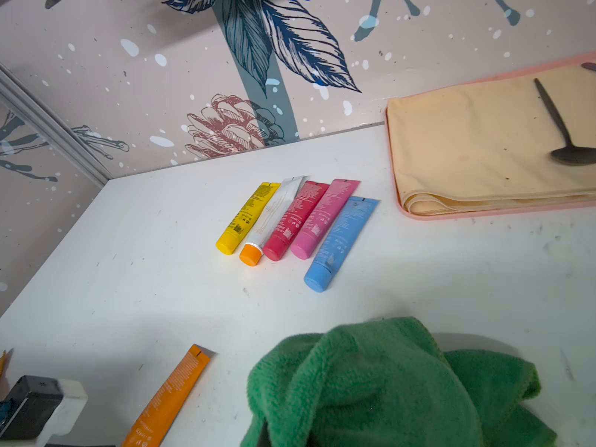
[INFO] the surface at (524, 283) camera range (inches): 10.0
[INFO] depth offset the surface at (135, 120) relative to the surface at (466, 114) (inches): 7.6
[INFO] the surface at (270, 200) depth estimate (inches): 16.1
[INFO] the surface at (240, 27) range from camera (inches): 17.0
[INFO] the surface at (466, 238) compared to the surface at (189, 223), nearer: surface at (466, 238)
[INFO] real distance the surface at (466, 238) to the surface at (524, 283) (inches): 2.5
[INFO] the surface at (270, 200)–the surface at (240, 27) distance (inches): 11.5
